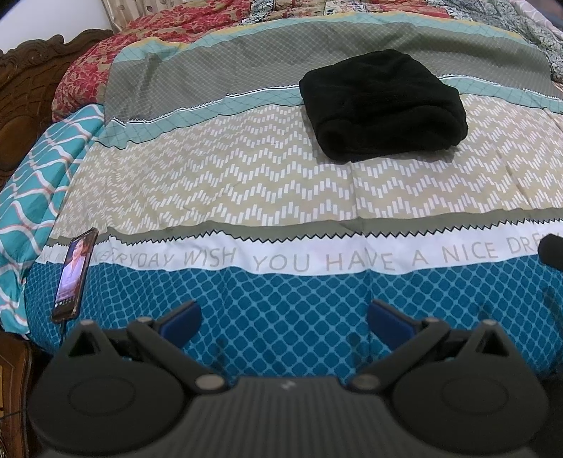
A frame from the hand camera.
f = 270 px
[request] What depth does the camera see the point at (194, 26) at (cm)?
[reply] It's roughly 58.0cm from the lens.
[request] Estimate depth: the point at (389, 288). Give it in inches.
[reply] The point at (389, 288) sits about 6.9in away.
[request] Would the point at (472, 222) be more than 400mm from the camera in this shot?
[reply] Nope
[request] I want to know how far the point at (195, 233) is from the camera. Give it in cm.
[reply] I'd say 24.9cm.
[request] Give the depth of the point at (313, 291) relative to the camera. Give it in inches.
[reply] 7.3in.
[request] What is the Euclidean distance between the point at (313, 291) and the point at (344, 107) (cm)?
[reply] 18.1cm or so.
